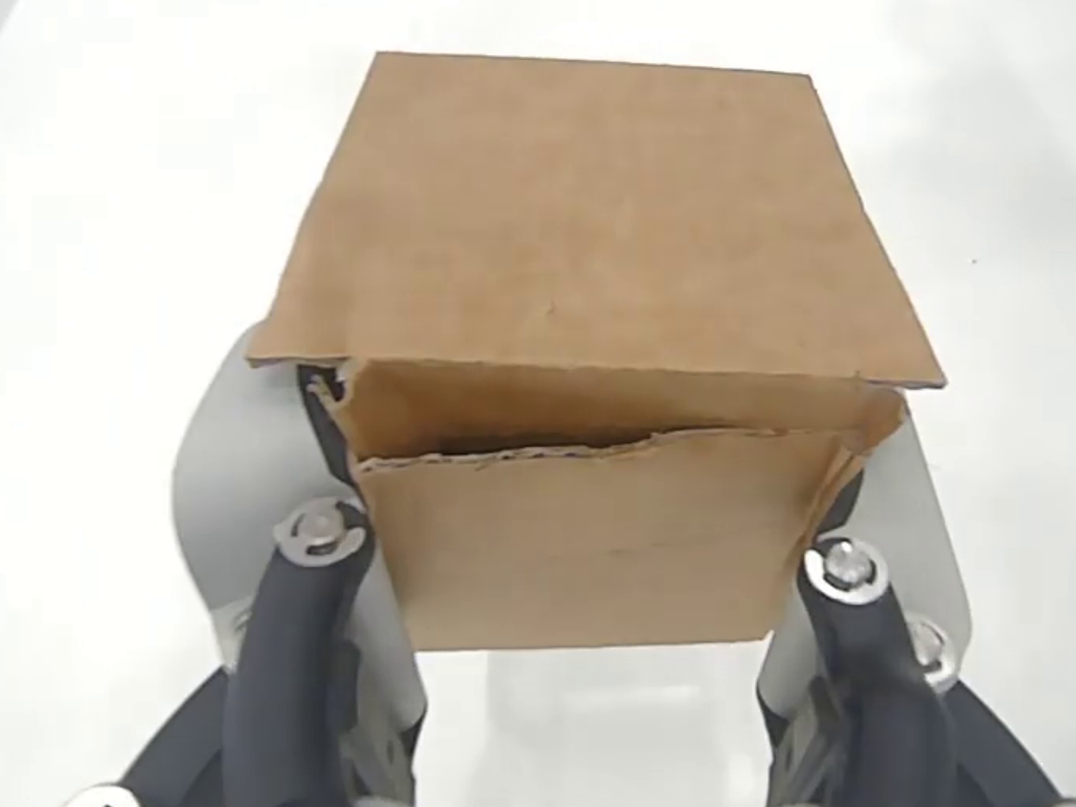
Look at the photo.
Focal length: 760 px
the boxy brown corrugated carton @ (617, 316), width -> 0.082 meters
